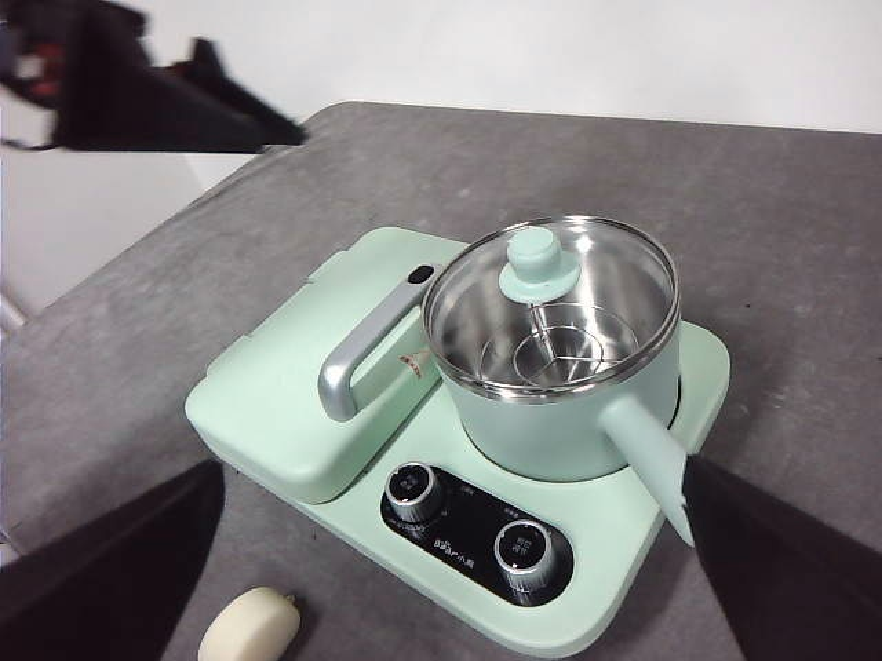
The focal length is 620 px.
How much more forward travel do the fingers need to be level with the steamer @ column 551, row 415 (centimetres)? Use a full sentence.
Measured along the approach axis, the fingertips are short of the steamer @ column 551, row 415 by 19.7 cm.

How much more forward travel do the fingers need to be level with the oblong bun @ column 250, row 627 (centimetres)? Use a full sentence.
Measured along the approach axis, the fingertips are short of the oblong bun @ column 250, row 627 by 19.3 cm.

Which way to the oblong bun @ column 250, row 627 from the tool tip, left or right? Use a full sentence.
The oblong bun @ column 250, row 627 is positioned to the gripper's left.

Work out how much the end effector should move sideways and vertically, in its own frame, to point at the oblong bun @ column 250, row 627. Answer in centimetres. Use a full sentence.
To center the oblong bun @ column 250, row 627 on the tool axis, the gripper moves 12.7 cm left and 24.4 cm down.

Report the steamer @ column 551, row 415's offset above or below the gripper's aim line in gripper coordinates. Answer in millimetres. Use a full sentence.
For the arm to point straight at the steamer @ column 551, row 415, its up/down shift in the gripper frame is 96 mm down.

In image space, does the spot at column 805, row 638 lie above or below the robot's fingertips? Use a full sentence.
In the image, the spot at column 805, row 638 is below the robot's fingertips.

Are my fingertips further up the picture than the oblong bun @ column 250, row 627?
Yes.

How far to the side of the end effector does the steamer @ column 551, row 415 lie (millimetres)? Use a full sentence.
The left/right displacement of the steamer @ column 551, row 415 relative to the tool tip is 54 mm right.

